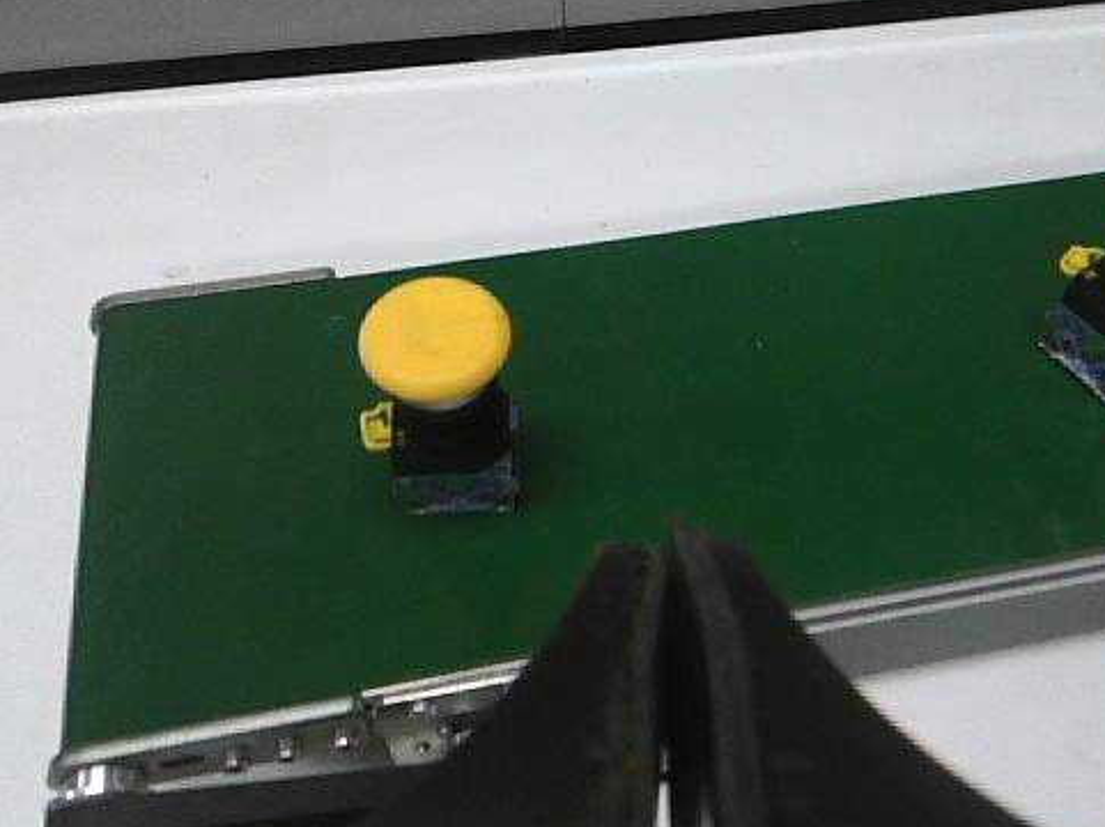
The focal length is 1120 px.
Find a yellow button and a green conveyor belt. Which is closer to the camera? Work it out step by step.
Yellow button: pixel (437, 331), depth ~ 28.9 cm
Green conveyor belt: pixel (825, 384), depth ~ 36.8 cm
Compare the depths: 28.9 < 36.8
Closer: yellow button
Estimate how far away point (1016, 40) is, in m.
0.578
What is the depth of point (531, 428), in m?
0.355
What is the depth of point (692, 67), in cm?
55.8
